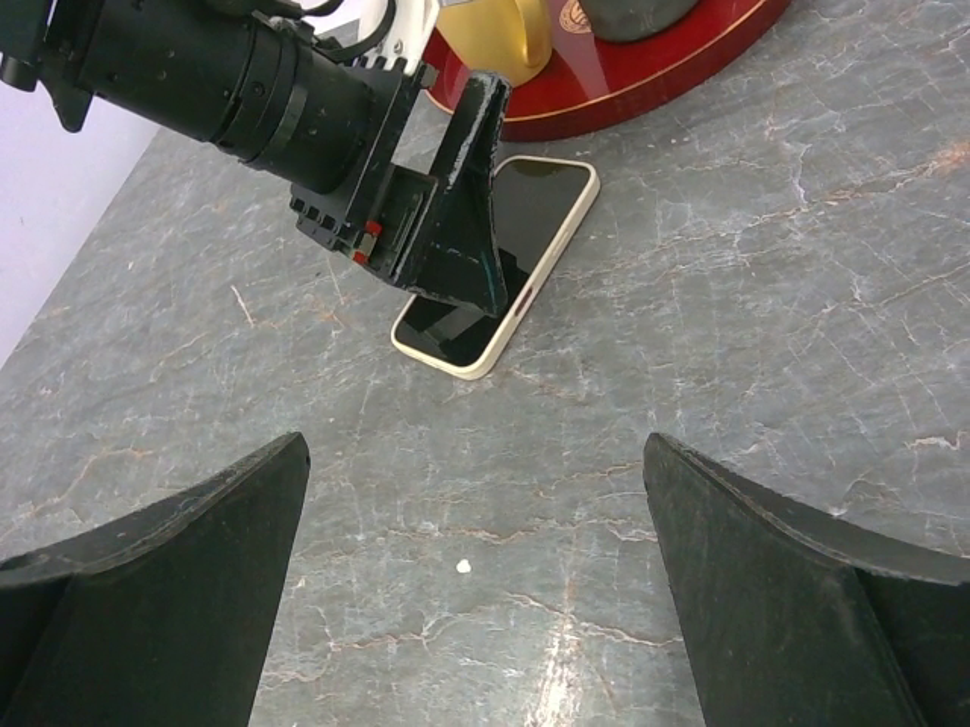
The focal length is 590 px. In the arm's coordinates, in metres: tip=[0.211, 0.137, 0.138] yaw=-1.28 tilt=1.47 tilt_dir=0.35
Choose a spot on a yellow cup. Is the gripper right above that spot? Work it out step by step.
Yellow cup: pixel (500, 37)
Spot straight below the gripper: (620, 568)
Gap right in the image: about -0.021 m
Gap up in the image: about 0.351 m
Image right, in the arm's axes = (cos(yaw), sin(yaw)) = (cos(-1.28), sin(-1.28)) = (0.287, -0.958)
Image up, in the arm's axes = (-sin(yaw), cos(yaw)) = (0.958, 0.287)
Move = gap right * image right + gap up * image up = -0.021 * (0.287, -0.958) + 0.351 * (0.958, 0.287) = (0.330, 0.121) m
Target = tip + move = (0.211, 0.137) + (0.330, 0.121) = (0.541, 0.258) m
Length of the move = sqrt(0.330^2 + 0.121^2) = 0.351 m
Lined up (within 0.02 m)? 0.351 >= 0.02, so no
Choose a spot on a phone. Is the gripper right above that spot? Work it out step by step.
Phone: pixel (543, 197)
Spot straight below the gripper: (620, 568)
Gap right in the image: about -0.014 m
Gap up in the image: about 0.219 m
Image right, in the arm's axes = (cos(yaw), sin(yaw)) = (cos(-1.28), sin(-1.28)) = (0.287, -0.958)
Image up, in the arm's axes = (-sin(yaw), cos(yaw)) = (0.958, 0.287)
Move = gap right * image right + gap up * image up = -0.014 * (0.287, -0.958) + 0.219 * (0.958, 0.287) = (0.206, 0.076) m
Target = tip + move = (0.211, 0.137) + (0.206, 0.076) = (0.417, 0.213) m
Length of the move = sqrt(0.206^2 + 0.076^2) = 0.220 m
Lined up (within 0.02 m)? 0.220 >= 0.02, so no
